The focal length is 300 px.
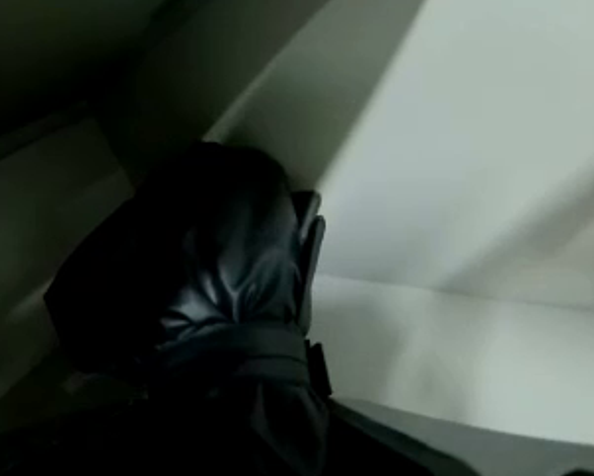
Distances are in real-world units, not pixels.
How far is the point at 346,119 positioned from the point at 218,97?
0.086 m

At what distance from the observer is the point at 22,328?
0.201m

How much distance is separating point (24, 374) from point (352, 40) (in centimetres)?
36.6

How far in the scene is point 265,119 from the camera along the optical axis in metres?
0.172

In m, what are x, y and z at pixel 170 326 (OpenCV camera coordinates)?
(-0.043, 0.031, 0.094)

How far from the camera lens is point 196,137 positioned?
0.208 metres

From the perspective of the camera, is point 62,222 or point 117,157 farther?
point 117,157

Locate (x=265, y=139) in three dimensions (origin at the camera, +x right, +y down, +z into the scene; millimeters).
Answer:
(-18, -61, 181)

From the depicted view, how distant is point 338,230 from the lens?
7.68 inches

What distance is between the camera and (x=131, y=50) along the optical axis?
0.188 metres

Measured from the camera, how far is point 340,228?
0.194 m

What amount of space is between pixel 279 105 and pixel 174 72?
0.087 metres

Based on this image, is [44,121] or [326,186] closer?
[326,186]

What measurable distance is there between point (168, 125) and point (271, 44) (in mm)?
114

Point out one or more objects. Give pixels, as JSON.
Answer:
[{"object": "umbrella", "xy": [208, 277]}]

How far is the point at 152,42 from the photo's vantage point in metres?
0.176

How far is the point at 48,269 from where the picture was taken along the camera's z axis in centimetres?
22.5

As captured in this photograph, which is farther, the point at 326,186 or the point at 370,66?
the point at 326,186
